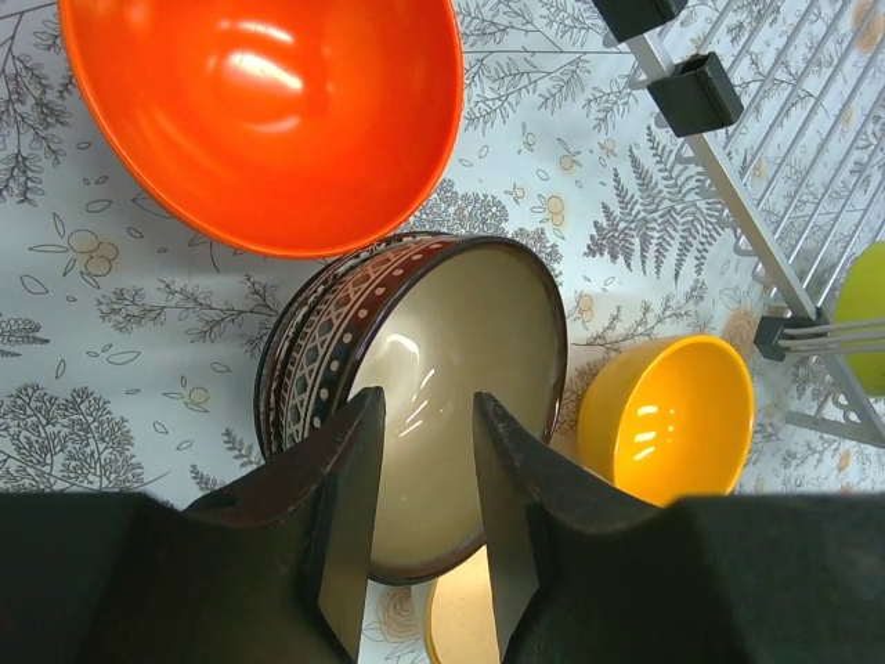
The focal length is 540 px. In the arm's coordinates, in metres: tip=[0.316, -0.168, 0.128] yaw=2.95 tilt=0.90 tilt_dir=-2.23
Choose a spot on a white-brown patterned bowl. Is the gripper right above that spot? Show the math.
White-brown patterned bowl: pixel (415, 345)
Where the gripper would land: (309, 355)
Offset right in the image ≈ 0.027 m
Offset up in the image ≈ 0.008 m
Image right, in the arm's axes = (cos(yaw), sin(yaw)) = (cos(2.95), sin(2.95)) = (-0.982, 0.190)
Image up, in the arm's axes = (-sin(yaw), cos(yaw)) = (-0.190, -0.982)
Move = offset right × image right + offset up × image up = 0.027 × (-0.982, 0.190) + 0.008 × (-0.190, -0.982) = (-0.028, -0.003) m
Target = tip + move = (0.316, -0.168) + (-0.028, -0.003) = (0.288, -0.171) m
Distance to move = √((-0.028)² + (-0.003)²) = 0.028 m
Lined up (within 0.02 m)? 0.028 ≥ 0.02, so no
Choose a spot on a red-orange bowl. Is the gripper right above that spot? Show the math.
Red-orange bowl: pixel (262, 126)
Where the gripper would land: (309, 355)
Offset right in the image ≈ -0.030 m
Offset up in the image ≈ 0.083 m
Image right, in the arm's axes = (cos(yaw), sin(yaw)) = (cos(2.95), sin(2.95)) = (-0.982, 0.190)
Image up, in the arm's axes = (-sin(yaw), cos(yaw)) = (-0.190, -0.982)
Move = offset right × image right + offset up × image up = -0.030 × (-0.982, 0.190) + 0.083 × (-0.190, -0.982) = (0.014, -0.087) m
Target = tip + move = (0.316, -0.168) + (0.014, -0.087) = (0.330, -0.255) m
Distance to move = √(0.014² + (-0.087)²) = 0.088 m
Lined up (within 0.02 m)? 0.088 ≥ 0.02, so no
